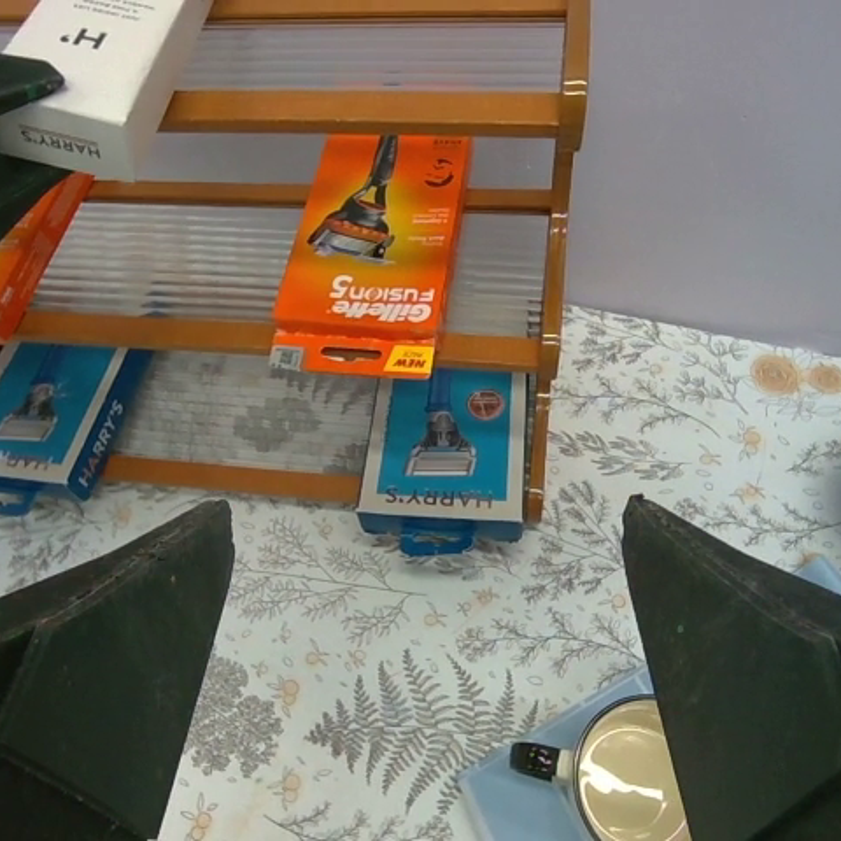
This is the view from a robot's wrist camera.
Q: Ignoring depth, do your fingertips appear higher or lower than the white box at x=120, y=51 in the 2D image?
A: lower
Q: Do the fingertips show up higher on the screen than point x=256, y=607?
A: yes
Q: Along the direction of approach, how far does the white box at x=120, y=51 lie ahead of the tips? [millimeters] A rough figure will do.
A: approximately 226 mm
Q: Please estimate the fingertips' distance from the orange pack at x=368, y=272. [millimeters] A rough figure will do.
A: approximately 293 mm
